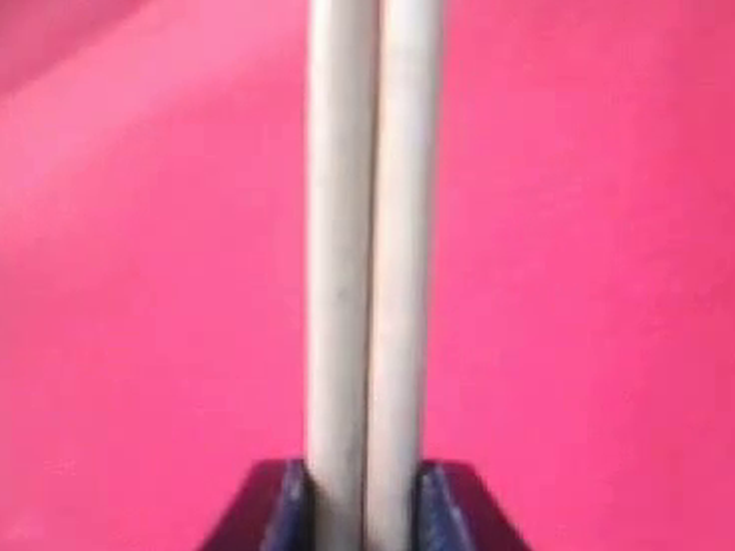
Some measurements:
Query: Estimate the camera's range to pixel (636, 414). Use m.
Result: roughly 0.167 meters
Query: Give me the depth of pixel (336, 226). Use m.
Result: roughly 0.097 meters
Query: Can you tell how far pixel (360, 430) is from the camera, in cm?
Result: roughly 10.4 centimeters
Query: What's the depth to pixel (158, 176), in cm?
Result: roughly 16.8 centimeters
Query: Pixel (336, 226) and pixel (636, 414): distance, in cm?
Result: roughly 9.0 centimeters
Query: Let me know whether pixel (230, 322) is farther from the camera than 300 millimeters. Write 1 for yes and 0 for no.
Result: 0
